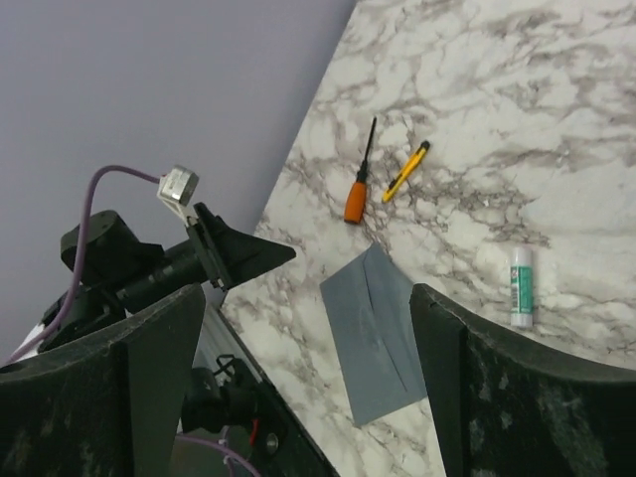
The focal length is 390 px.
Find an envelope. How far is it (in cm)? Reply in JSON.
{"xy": [368, 293], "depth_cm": 55.8}
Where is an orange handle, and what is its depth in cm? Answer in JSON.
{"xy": [354, 209], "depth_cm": 59.6}
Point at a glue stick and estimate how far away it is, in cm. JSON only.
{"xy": [522, 253], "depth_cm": 40.3}
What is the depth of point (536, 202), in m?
0.42
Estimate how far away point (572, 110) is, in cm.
41.4
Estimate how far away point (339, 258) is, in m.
0.62
